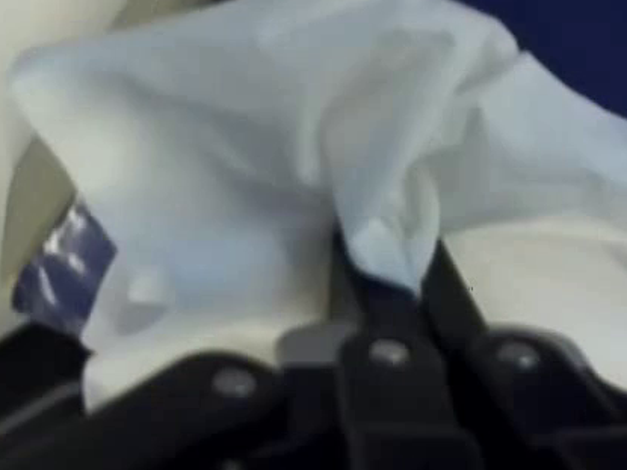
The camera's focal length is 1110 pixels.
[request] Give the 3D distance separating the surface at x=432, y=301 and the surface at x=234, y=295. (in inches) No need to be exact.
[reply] 1 inch
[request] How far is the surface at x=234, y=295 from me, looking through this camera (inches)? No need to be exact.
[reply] 6 inches
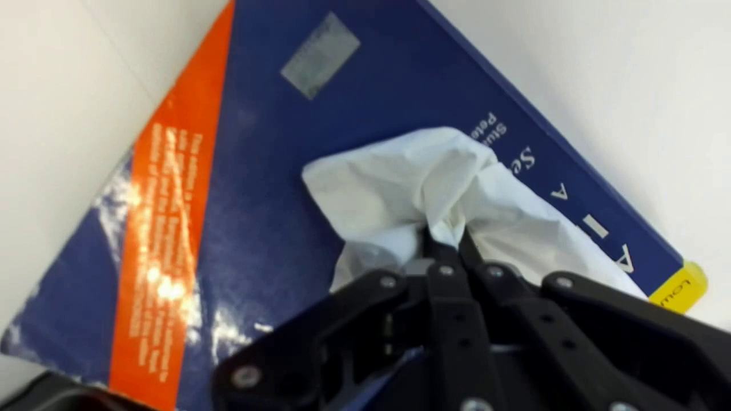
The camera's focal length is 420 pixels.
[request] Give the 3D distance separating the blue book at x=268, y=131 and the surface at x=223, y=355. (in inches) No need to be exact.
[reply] 4 inches
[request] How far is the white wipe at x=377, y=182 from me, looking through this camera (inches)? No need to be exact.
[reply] 6 inches
